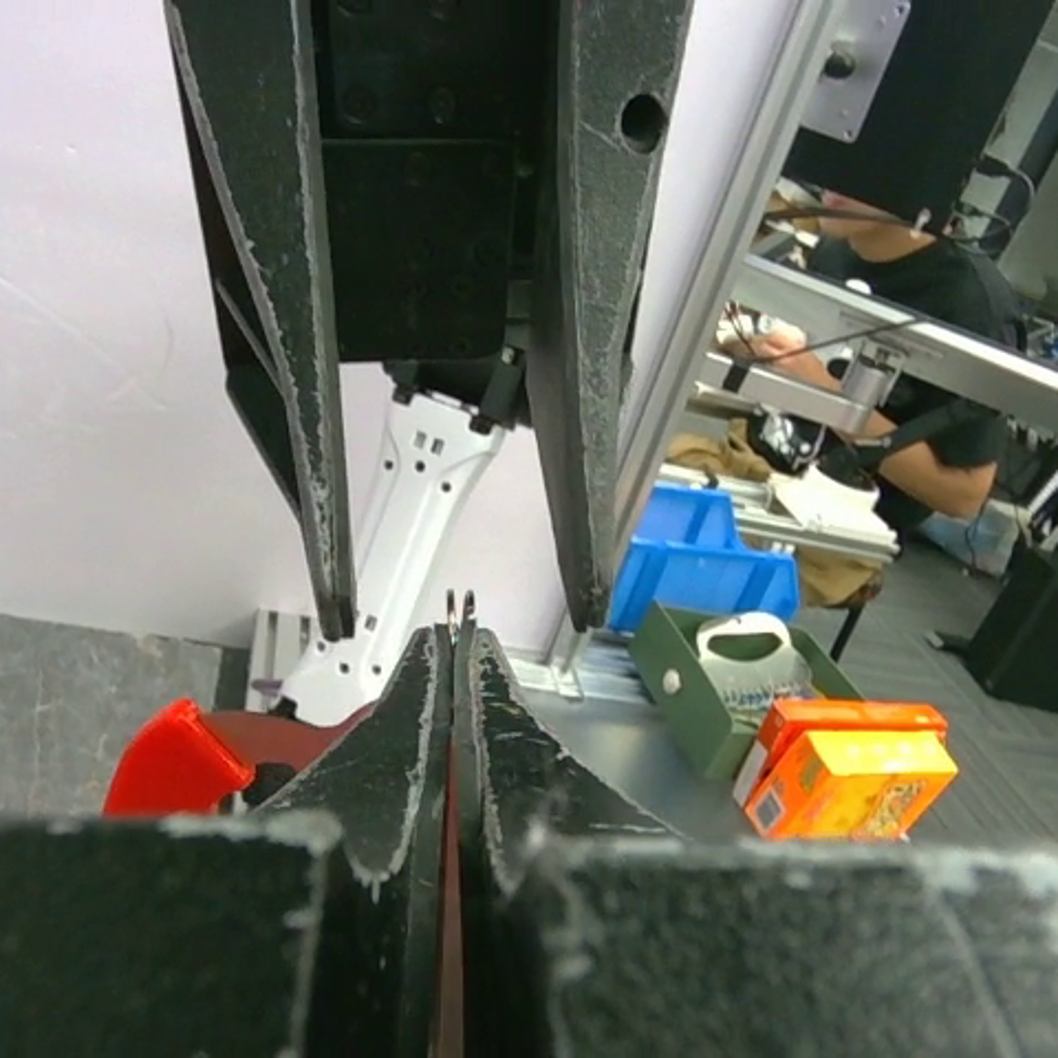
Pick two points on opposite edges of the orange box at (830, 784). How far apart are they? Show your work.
Physical size: about 15.1 cm
Edges: (759, 784), (946, 784)
Apparent size = 946 - 759 = 187 px
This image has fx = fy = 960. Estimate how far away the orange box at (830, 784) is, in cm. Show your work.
Distance = focal length * physical size / apparent size = 960 * 15.1 / 187 = 77.5 cm
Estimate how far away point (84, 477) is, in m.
0.793
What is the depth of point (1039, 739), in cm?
275.4
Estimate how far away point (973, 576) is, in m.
3.830
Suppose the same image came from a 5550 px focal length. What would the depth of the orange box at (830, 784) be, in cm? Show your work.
Distance = focal length * physical size / apparent size = 5550 * 15.1 / 187 = 448.2 cm
